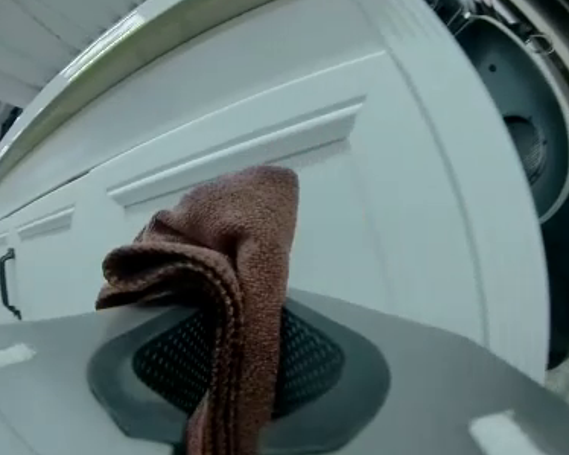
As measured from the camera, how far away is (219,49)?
0.491 ft

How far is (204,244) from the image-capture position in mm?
89

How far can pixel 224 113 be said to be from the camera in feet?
0.476

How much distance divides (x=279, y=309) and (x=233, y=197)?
0.160ft

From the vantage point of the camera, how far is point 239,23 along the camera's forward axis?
14.5 cm

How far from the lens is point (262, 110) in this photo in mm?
139

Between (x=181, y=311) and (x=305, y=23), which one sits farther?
(x=305, y=23)

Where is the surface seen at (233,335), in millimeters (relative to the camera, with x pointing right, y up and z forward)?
(-18, -42, 86)

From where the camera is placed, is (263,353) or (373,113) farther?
(373,113)

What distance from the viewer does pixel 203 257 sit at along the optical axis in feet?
0.253

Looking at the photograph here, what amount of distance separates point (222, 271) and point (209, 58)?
0.582ft

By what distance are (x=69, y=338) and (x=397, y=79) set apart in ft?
0.643

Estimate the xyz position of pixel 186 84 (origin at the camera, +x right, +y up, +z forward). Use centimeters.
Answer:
(-8.2, 12.0, 15.8)

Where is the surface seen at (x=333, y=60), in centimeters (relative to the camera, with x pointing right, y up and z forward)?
(3.8, 11.1, 13.0)

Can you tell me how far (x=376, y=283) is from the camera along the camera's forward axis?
136 mm

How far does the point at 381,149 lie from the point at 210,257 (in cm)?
11.1

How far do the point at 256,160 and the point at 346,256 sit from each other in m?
0.083

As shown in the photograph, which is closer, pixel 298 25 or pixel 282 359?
pixel 282 359

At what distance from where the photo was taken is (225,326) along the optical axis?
0.277 ft

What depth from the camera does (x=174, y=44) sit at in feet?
0.516

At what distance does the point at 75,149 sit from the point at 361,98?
308 mm

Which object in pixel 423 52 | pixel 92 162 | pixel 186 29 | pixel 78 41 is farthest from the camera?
pixel 78 41

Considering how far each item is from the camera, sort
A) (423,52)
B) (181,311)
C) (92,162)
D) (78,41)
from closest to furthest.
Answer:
(181,311) → (423,52) → (92,162) → (78,41)
